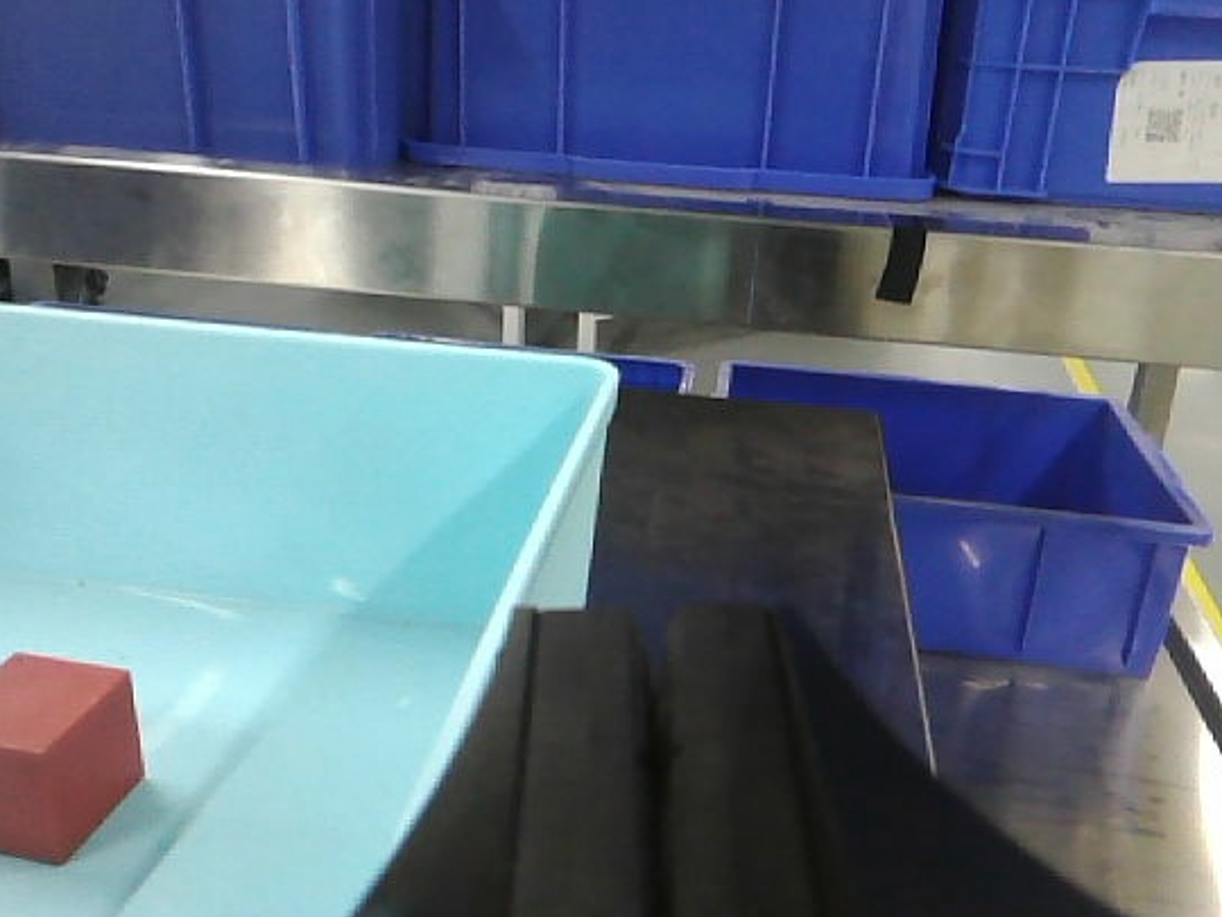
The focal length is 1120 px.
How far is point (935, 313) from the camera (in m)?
0.556
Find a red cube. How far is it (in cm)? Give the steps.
Position in the image: (32, 755)
Edges: (35, 655), (35, 859)
Apparent size = 859 - 655 = 204 px
Physical size ≈ 5.0 cm
Depth = focal length · physical size / apparent size = 1120 · 5.0 / 204 = 27.5 cm
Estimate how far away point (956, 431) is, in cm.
129.6
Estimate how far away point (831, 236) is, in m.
0.549
